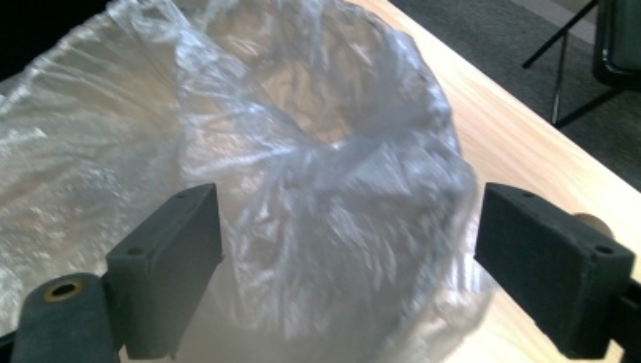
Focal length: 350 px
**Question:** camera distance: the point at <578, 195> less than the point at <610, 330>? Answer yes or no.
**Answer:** no

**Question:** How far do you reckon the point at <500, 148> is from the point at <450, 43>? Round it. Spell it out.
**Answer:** one hundred twelve centimetres

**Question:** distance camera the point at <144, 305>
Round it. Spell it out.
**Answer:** seven centimetres

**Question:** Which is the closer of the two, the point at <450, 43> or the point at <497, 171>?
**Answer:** the point at <497, 171>

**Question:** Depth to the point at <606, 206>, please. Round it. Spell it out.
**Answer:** thirty-eight centimetres

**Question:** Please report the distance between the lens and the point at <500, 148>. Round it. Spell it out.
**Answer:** forty-two centimetres

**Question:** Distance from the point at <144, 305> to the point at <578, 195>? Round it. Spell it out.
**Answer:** forty-six centimetres

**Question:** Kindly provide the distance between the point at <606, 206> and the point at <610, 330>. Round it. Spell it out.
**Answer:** forty-one centimetres

